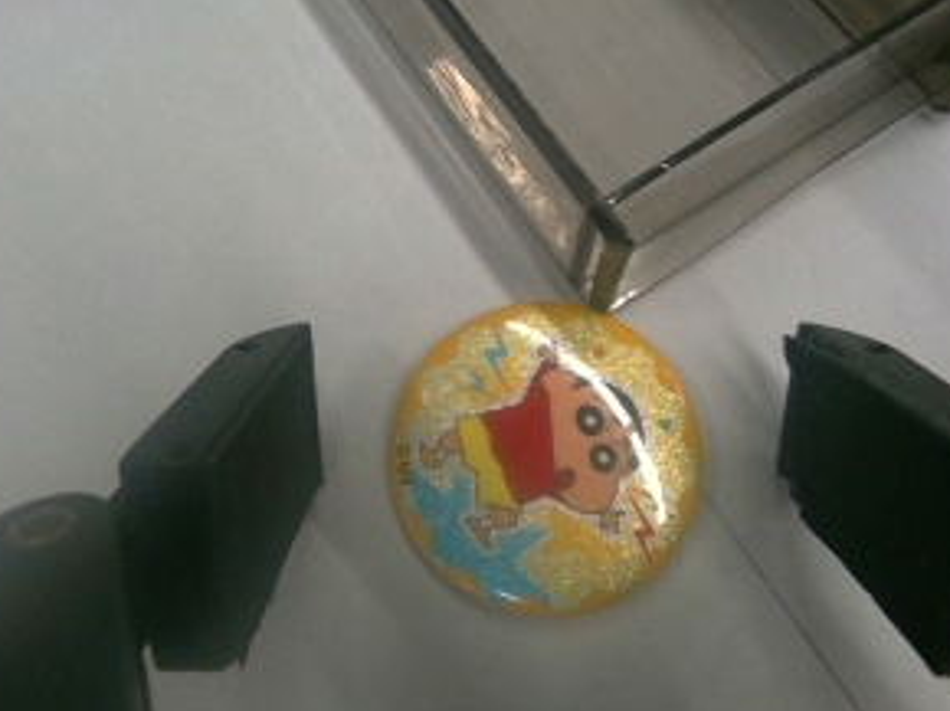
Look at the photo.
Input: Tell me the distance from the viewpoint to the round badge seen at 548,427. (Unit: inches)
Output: approximately 3.9 in
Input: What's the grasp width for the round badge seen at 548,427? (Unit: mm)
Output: approximately 42 mm
